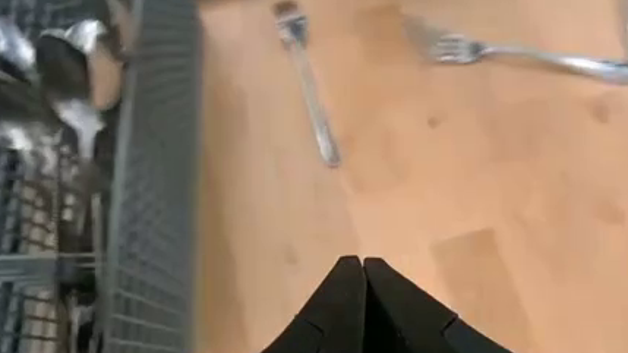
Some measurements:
If you stretched a string from pixel (450, 81) straight to pixel (359, 82), how long would it be?
[a] 4 cm
[b] 15 cm
[c] 29 cm
[d] 7 cm
Answer: [d] 7 cm
Could you work out the distance between pixel (621, 47) and pixel (624, 236)?
[a] 8 cm
[b] 16 cm
Answer: [b] 16 cm
How far is pixel (621, 47) from where the picture was taken?
[a] 22 cm
[b] 39 cm
[c] 68 cm
Answer: [b] 39 cm
From the camera, how far is pixel (595, 333)?
[a] 30 cm
[b] 48 cm
[c] 19 cm
Answer: [a] 30 cm
I'd like the distance from the camera to pixel (624, 236).
[a] 33 cm
[b] 51 cm
Answer: [a] 33 cm
How far off is pixel (450, 81) from whoever took this picture?
[a] 23 cm
[b] 39 cm
Answer: [b] 39 cm
Give the depth of pixel (508, 15) relative to the camera.
[a] 72 cm
[b] 41 cm
[c] 127 cm
[d] 23 cm
Answer: [b] 41 cm
Range to pixel (196, 88)?
[a] 225 cm
[b] 125 cm
[c] 39 cm
[d] 69 cm
Answer: [c] 39 cm
